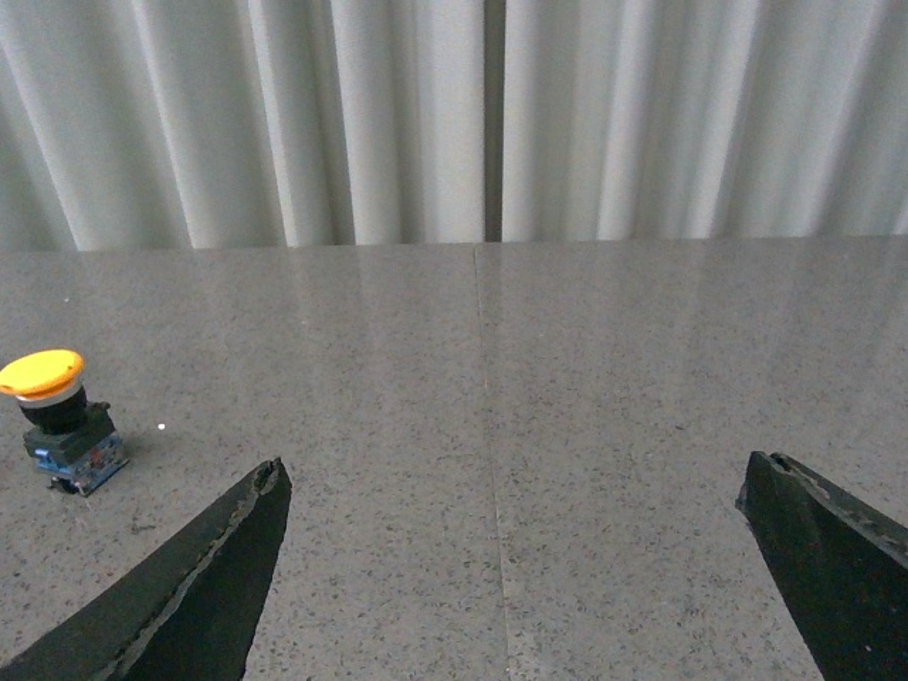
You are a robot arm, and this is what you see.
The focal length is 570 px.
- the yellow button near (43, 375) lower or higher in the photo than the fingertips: higher
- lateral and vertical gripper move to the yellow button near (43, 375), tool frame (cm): left by 22.8, down by 9.3
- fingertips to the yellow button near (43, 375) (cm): 30.2
